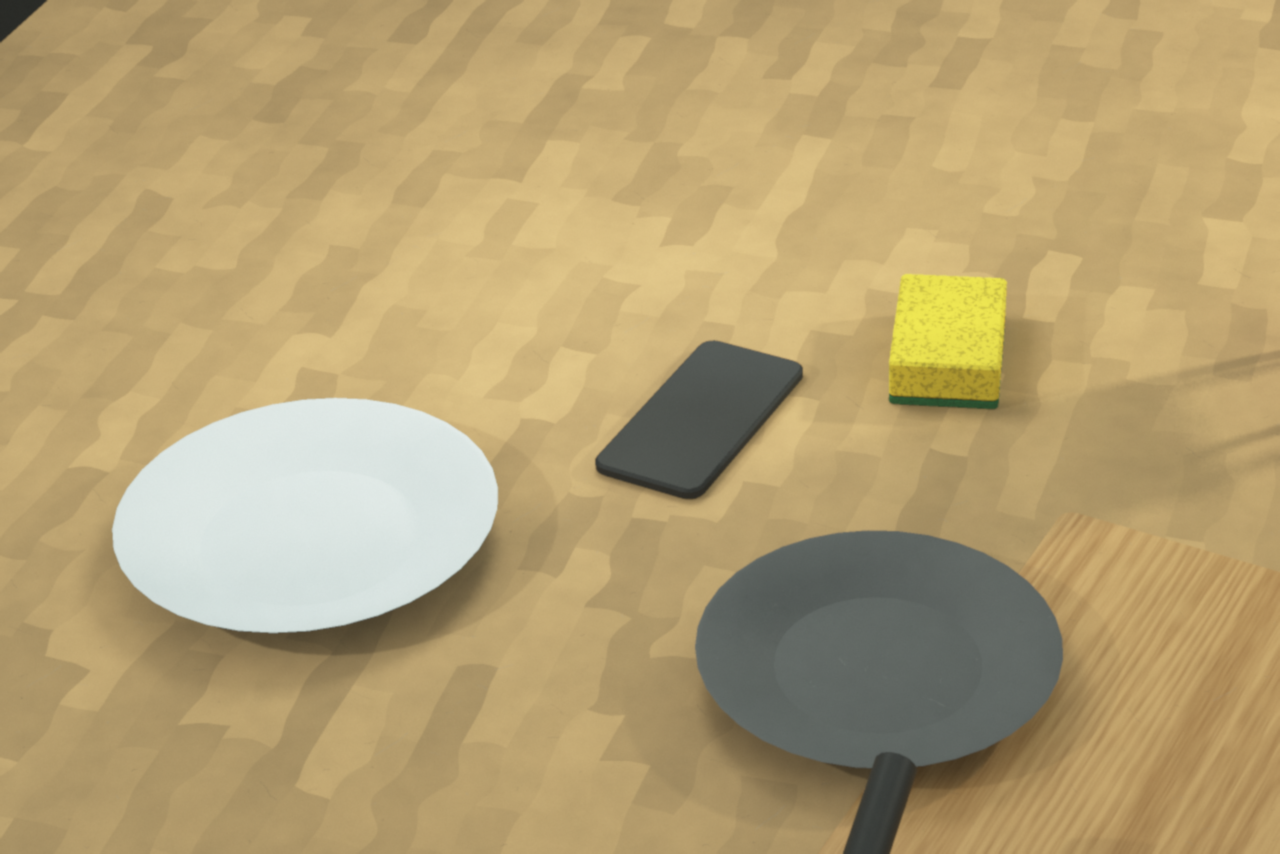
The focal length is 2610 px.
<question>I need to know which of the spot at <42, 780> and the phone near <699, 419> is farther from the camera.</question>
<answer>the phone near <699, 419></answer>
<question>Need the farther of the spot at <19, 171> and the spot at <801, 716> from the camera.</question>
<answer>the spot at <19, 171></answer>
<question>Find the depth of the plate near <305, 515>.</question>
<answer>1.58 m</answer>
<question>Would you say the sponge near <948, 342> sits under 2 m away from the camera? (Y/N)</question>
<answer>Y</answer>
<question>What's the range from the camera to the spot at <781, 396>?</question>
<answer>1.65 m</answer>
<question>Tell me how far into the scene the spot at <635, 517> sits, measured from the camera.</question>
<answer>1.57 m</answer>
<question>Has the spot at <242, 611> got more than 3 m of space between it and the camera? (Y/N)</question>
<answer>N</answer>
<question>Distance of the spot at <750, 471> from the lens?</question>
<answer>1.60 m</answer>
